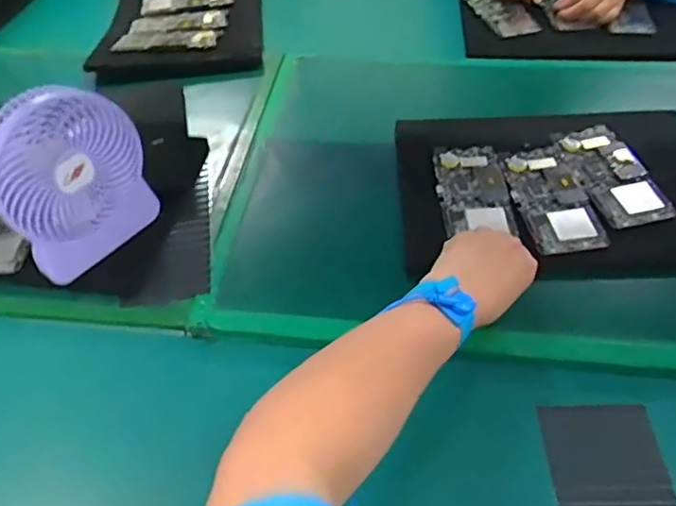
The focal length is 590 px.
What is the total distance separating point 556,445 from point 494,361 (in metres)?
0.082

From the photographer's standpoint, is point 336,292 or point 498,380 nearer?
point 498,380

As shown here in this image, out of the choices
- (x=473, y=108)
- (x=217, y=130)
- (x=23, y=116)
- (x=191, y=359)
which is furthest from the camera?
(x=473, y=108)

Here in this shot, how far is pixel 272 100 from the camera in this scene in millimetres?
799

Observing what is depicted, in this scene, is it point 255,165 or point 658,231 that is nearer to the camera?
point 658,231

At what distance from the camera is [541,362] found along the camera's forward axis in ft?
1.656

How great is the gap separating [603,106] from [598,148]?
0.155 metres

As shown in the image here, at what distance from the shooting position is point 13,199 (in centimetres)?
50.5

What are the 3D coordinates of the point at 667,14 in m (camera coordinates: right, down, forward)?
(0.445, -0.322, 0.808)

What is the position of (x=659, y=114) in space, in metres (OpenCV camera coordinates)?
(0.374, -0.161, 0.691)

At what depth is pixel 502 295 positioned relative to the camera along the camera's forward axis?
1.620ft

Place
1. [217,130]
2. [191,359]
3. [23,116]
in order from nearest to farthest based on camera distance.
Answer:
[23,116] < [191,359] < [217,130]

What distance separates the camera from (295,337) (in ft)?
1.765

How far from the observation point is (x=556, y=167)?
0.634 meters

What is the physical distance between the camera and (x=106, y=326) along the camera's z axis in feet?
1.867

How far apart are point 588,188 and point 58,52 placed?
1.075 metres

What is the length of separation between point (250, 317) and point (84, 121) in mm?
229

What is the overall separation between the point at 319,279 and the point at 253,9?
584mm

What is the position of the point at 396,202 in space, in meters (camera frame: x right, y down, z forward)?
(0.064, -0.055, 0.641)

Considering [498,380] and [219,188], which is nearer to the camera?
[498,380]

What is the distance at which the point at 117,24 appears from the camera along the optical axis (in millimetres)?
954

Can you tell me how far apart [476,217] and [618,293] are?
0.156 metres

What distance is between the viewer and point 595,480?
0.442 meters
